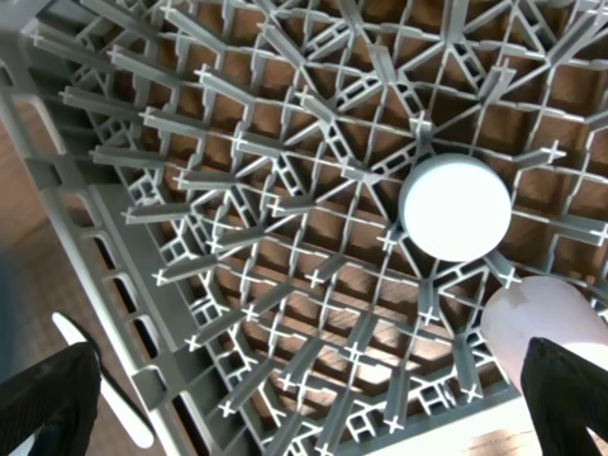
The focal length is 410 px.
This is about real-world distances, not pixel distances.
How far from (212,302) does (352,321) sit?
0.423ft

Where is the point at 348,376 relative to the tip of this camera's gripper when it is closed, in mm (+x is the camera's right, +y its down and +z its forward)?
(37, 96, 264)

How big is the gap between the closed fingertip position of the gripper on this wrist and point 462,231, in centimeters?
15.9

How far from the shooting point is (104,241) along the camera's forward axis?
0.345 meters

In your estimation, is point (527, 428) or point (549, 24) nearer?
point (527, 428)

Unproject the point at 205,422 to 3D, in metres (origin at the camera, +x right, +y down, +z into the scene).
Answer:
(-0.080, 0.160, 0.339)

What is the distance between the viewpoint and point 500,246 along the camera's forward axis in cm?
31.4

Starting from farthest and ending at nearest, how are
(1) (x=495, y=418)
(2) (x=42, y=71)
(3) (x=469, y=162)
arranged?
(2) (x=42, y=71), (1) (x=495, y=418), (3) (x=469, y=162)

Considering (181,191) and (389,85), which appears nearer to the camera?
(389,85)

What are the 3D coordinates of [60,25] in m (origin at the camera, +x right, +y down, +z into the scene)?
(-0.226, -0.188, 0.383)

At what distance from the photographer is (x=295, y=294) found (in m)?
0.365

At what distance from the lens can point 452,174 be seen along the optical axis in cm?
22.3

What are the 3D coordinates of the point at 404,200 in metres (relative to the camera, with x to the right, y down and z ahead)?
(0.059, -0.016, 0.239)

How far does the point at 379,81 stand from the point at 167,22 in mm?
205

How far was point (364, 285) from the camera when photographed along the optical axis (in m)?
0.349

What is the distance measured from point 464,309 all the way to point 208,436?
229 millimetres

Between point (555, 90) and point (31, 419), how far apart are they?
1.118ft

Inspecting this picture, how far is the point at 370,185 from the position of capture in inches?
12.95

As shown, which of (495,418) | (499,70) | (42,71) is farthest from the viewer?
(42,71)

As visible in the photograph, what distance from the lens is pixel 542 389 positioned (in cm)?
8.2

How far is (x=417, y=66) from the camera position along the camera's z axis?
31.3 centimetres

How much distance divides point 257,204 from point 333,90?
11.6 centimetres

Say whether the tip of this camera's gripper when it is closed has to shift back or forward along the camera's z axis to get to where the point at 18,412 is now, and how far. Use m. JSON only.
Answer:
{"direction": "back", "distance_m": 0.028}

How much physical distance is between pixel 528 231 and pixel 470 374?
0.379ft

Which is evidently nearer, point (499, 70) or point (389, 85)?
point (499, 70)

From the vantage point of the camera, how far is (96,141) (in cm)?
40.1

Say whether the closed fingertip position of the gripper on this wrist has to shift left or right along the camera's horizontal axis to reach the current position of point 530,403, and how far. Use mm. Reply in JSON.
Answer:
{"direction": "right", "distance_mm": 47}
